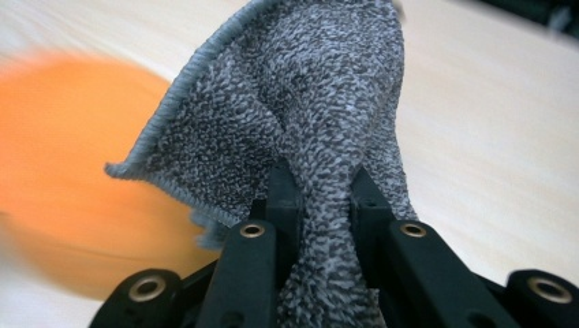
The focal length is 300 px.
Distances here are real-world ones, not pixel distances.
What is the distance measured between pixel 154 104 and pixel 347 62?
0.650ft

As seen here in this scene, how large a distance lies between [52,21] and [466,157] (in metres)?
0.396

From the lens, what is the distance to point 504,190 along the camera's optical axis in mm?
240

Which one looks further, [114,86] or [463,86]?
[463,86]

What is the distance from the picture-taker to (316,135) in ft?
0.292

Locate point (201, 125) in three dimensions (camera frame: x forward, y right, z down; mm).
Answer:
(108, -32, -14)

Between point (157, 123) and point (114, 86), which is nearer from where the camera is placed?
point (157, 123)

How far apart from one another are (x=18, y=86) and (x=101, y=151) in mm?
97

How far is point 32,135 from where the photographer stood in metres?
0.219

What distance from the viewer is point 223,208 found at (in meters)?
0.125

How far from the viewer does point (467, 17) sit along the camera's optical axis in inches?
13.85

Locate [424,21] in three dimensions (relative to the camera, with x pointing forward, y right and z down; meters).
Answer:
(0.339, 0.155, -0.164)

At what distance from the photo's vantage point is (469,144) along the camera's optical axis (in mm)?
259

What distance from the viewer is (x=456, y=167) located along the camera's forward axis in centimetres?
24.6

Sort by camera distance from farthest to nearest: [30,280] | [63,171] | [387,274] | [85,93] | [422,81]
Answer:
[422,81]
[85,93]
[63,171]
[30,280]
[387,274]

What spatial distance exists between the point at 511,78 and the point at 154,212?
361mm

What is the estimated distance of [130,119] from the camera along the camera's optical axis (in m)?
0.235

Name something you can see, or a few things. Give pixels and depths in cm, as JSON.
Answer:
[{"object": "plush", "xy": [62, 170], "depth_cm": 20.9}]
